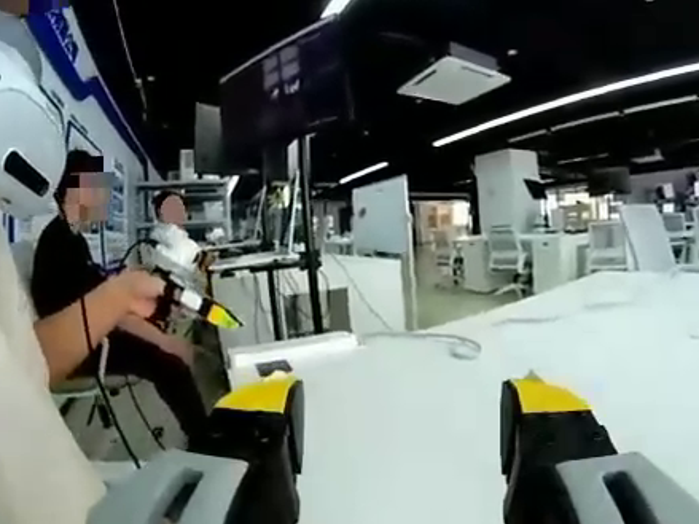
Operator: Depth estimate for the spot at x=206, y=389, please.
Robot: 200.2 cm
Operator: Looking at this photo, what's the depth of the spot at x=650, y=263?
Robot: 97.2 cm
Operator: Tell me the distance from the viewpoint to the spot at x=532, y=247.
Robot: 345.7 cm
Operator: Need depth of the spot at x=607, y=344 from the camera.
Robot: 38.9 cm
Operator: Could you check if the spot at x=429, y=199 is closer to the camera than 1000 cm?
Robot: Yes
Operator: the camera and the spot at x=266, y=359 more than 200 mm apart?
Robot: Yes
